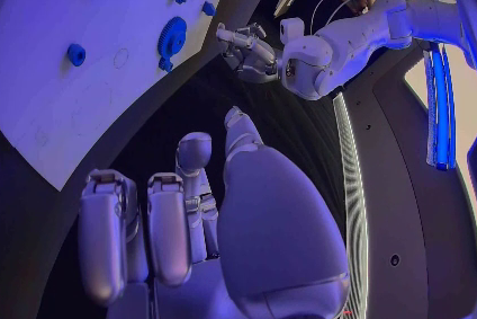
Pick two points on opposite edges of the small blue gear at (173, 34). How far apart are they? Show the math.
Actual size ≈ 7.6 cm
Edges: (161, 67), (181, 17)
Size in the image = sqrt((181 - 161)^2 + (67 - 17)^2) = 54 px
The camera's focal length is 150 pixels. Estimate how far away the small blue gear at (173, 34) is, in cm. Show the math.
Distance from the camera = focal length * actual size / size in the image = 150 * 7.6 / 54 = 21.1 cm
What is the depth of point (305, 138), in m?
1.199
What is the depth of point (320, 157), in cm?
125.7
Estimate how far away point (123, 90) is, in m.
0.178
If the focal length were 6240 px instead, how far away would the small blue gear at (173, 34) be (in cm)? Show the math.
Distance from the camera = focal length * actual size / size in the image = 6240 * 7.6 / 54 = 878.2 cm
